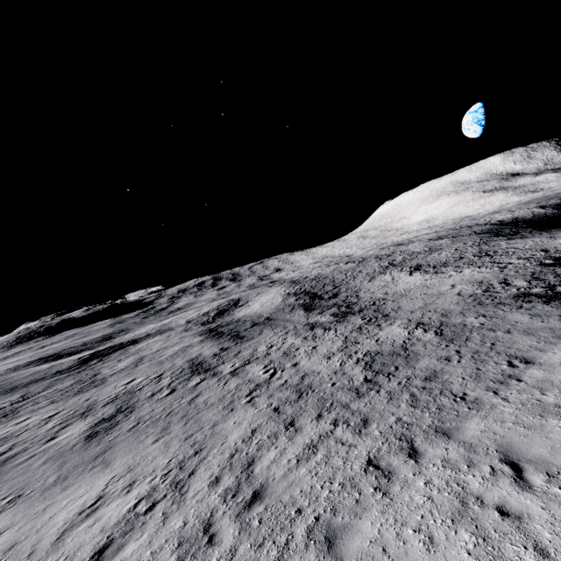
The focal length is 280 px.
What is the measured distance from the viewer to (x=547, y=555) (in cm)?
392

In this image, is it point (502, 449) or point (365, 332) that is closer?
point (502, 449)

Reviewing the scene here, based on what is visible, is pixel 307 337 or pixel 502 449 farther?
pixel 307 337

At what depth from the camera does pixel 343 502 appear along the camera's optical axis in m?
6.13

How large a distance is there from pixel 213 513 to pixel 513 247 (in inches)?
2022

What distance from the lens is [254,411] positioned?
1284 cm

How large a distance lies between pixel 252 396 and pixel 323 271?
2476 inches

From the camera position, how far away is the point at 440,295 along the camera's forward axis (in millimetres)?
27625

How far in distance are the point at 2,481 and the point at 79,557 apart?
10657 mm

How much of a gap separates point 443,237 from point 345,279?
35125 millimetres

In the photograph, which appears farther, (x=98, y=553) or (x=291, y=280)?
(x=291, y=280)

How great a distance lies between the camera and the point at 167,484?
9.08m

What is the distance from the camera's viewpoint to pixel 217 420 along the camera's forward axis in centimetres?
1308

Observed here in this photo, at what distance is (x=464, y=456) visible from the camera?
6406 mm

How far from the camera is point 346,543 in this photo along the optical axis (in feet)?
16.8

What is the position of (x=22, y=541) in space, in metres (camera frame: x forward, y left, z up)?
(8.46, 7.79, -7.87)

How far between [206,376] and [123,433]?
22.3 feet

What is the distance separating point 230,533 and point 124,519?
3.94 metres

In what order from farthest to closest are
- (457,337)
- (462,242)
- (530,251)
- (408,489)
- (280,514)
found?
(462,242) → (530,251) → (457,337) → (280,514) → (408,489)

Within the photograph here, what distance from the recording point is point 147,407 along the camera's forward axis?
58.9ft

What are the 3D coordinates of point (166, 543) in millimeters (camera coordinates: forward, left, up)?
(6574, 2681, -6174)

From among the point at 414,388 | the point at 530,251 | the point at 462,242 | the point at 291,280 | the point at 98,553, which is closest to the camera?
the point at 98,553

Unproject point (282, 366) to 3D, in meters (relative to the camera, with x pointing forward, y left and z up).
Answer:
(18.48, -0.14, -5.69)
